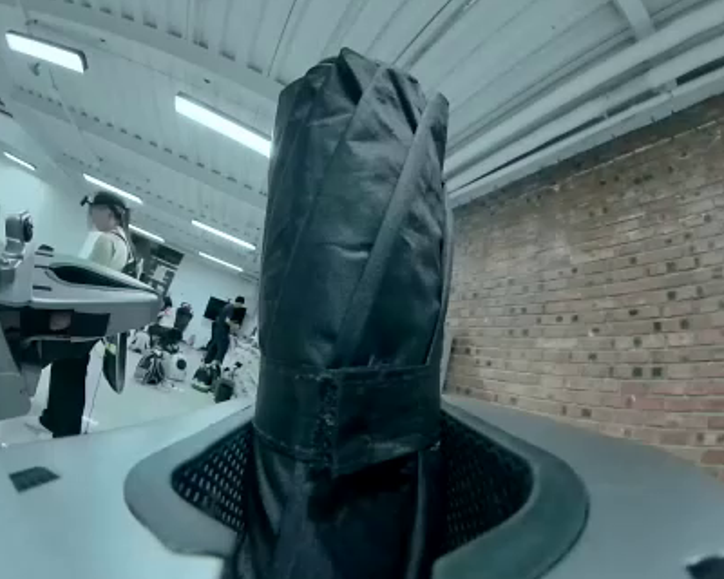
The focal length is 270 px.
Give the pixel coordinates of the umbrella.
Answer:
[350, 335]

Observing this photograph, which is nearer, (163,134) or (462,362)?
(462,362)

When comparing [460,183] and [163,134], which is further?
[163,134]

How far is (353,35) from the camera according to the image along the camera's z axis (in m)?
1.215

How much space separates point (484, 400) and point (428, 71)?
1.928 metres

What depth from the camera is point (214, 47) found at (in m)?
1.374

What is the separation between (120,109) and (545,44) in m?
3.941

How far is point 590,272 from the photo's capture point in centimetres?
105.3

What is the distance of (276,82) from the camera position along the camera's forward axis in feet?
5.306

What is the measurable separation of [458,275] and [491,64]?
1.343 metres

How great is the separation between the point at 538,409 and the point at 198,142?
145.31 inches

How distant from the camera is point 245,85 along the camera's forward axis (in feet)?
5.083

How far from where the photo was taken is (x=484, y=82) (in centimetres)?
131.8

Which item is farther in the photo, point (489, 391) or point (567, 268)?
point (489, 391)

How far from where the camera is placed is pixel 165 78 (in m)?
1.665

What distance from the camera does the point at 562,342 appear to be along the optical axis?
1.092 metres

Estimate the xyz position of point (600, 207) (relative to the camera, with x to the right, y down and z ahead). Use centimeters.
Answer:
(117.4, -38.2, 106.7)

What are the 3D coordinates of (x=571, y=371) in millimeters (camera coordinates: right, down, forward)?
(905, 370, 1015)
